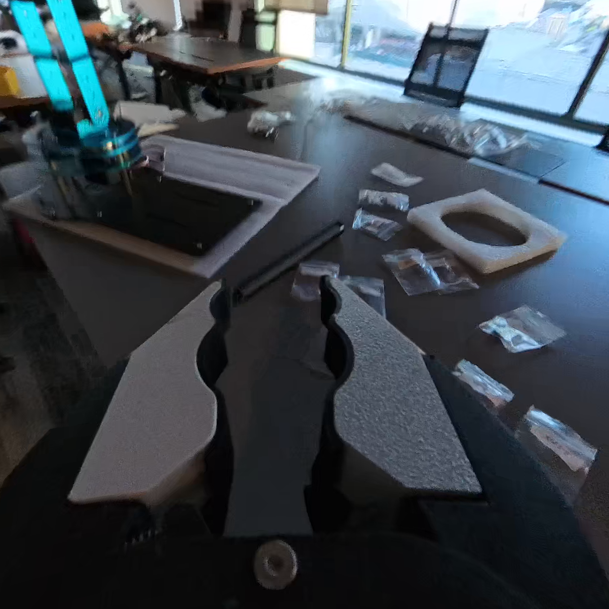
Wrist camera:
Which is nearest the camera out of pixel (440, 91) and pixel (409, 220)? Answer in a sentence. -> The closer one is pixel (409, 220).
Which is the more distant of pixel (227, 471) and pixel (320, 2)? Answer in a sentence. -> The more distant is pixel (320, 2).
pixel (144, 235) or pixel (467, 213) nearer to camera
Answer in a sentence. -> That's pixel (144, 235).
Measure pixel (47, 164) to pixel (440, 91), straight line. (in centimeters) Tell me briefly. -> Approximately 274.5 cm.
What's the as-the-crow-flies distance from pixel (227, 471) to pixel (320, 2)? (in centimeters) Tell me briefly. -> approx 516.9 cm
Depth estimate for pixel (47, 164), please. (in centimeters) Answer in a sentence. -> That's 38.2 cm.
